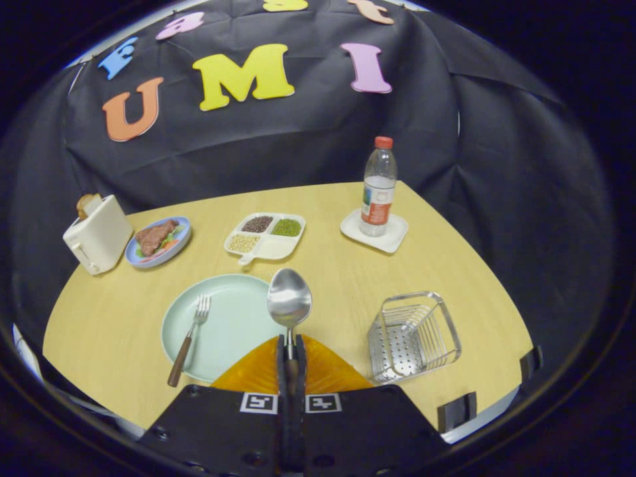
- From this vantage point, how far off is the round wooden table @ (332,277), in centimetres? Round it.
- 37 centimetres
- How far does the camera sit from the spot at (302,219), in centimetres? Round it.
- 51 centimetres
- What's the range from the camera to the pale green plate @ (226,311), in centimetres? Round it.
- 30 centimetres
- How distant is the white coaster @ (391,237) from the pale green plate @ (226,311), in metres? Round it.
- 0.37 metres
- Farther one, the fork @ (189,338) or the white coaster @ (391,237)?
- the white coaster
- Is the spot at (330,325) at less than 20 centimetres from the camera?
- no
